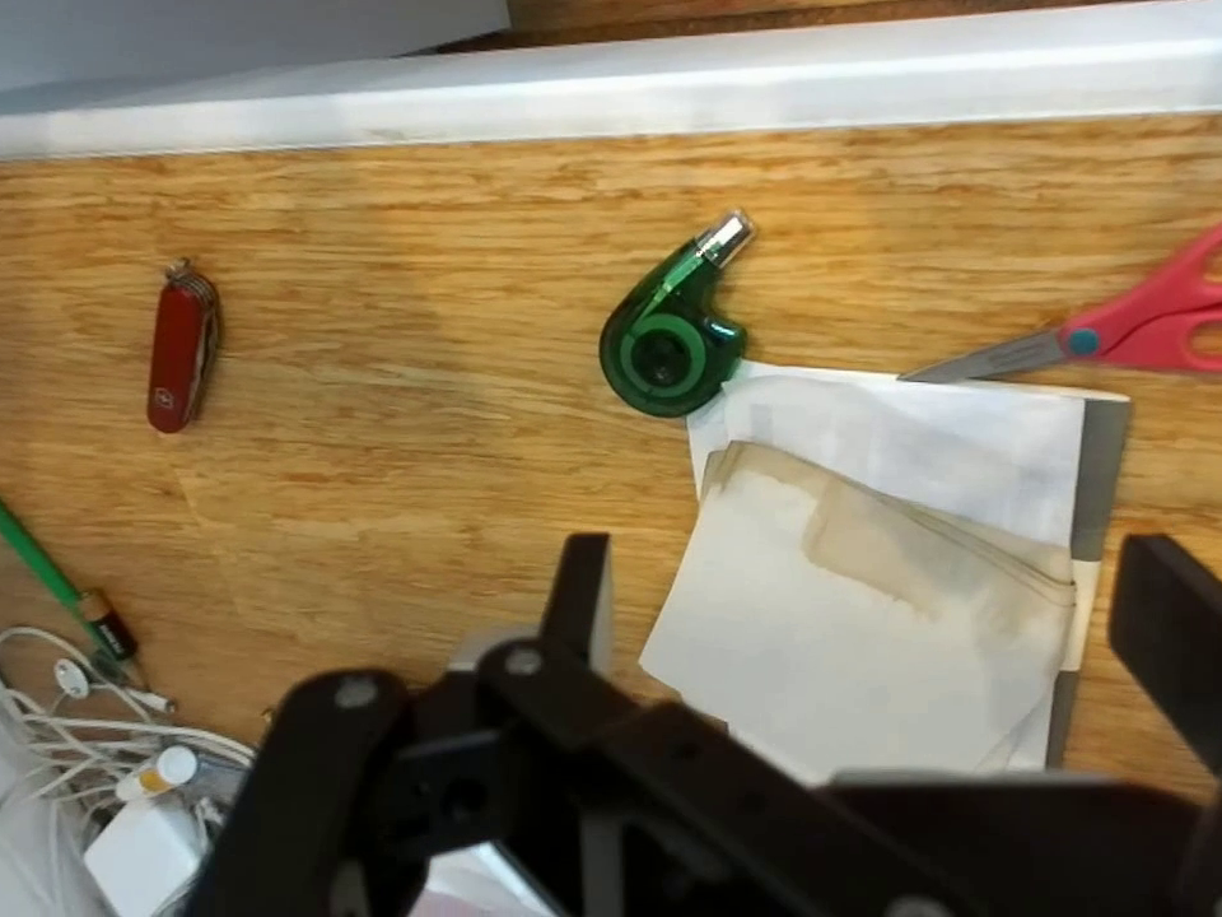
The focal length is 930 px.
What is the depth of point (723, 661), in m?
0.431
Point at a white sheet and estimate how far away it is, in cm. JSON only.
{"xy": [914, 438], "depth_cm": 34.4}
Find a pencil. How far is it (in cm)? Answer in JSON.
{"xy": [28, 548], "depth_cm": 56.1}
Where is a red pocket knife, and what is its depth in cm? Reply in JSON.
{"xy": [181, 352], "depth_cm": 42.7}
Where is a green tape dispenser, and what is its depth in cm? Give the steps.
Location: (666, 352)
Endpoints: (649, 272), (737, 365)
Span in the image = √((737 - 649)² + (365 - 272)²) = 128 px
Actual span ≈ 4.7 cm
Distance = focal length × actual span / span in the image = 930 × 4.7 / 128 = 34.1 cm
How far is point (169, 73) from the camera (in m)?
0.667
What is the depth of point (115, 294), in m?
0.447
